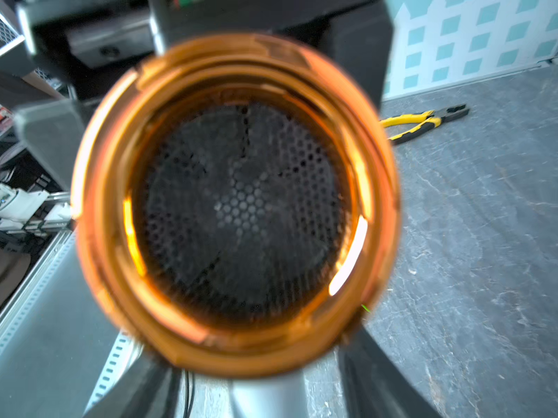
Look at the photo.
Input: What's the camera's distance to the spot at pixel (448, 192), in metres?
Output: 0.407 m
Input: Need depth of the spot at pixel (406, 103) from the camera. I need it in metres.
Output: 0.545 m
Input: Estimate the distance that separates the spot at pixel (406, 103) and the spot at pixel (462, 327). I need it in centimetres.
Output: 42.7 cm
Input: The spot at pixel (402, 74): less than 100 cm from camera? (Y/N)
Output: Y
